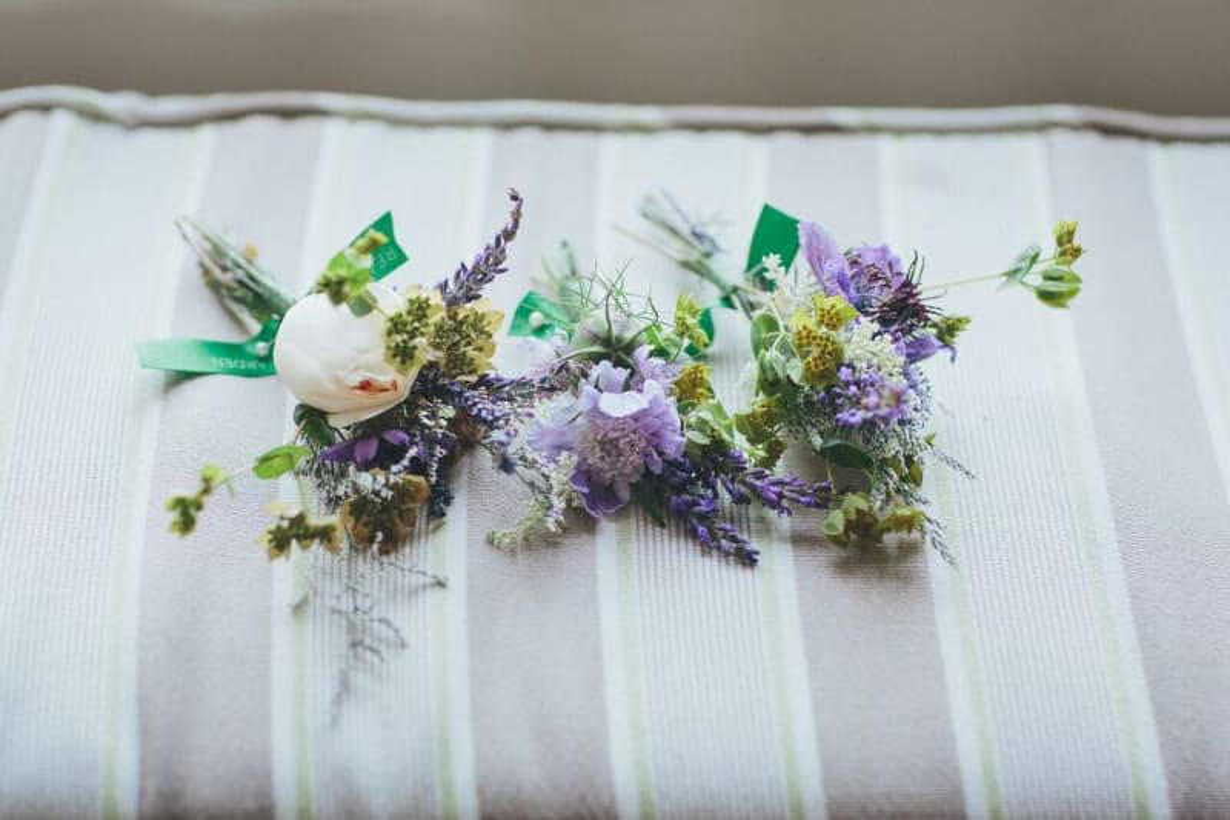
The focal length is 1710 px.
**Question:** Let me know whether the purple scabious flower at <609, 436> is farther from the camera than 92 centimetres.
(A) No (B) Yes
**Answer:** A

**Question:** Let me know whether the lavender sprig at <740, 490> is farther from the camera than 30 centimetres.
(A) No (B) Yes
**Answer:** B

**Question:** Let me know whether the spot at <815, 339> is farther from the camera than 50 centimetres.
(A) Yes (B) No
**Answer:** A

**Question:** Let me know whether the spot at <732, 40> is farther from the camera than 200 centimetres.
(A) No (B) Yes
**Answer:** A

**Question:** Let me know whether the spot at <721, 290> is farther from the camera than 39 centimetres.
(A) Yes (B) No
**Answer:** A

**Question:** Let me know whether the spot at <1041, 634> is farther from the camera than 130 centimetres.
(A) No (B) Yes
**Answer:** A

